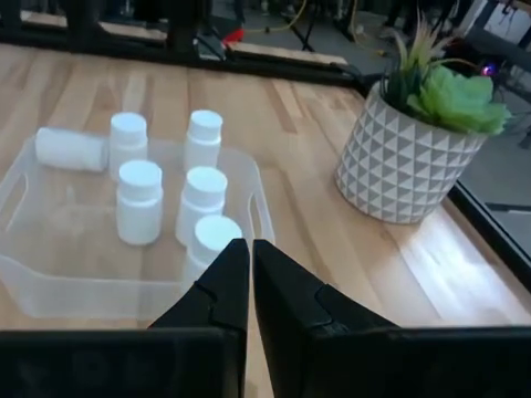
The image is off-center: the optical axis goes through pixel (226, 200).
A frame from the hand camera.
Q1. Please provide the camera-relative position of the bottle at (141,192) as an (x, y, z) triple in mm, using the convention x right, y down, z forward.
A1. [-67, -3, 292]

